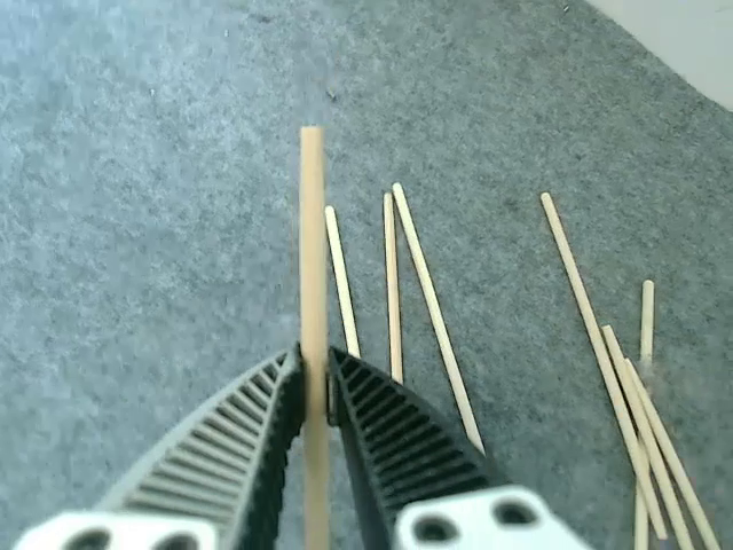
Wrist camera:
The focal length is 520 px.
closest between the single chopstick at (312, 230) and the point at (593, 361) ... the single chopstick at (312, 230)
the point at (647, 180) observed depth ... 36.1 cm
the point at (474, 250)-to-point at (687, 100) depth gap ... 8.1 cm
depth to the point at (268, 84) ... 34.4 cm
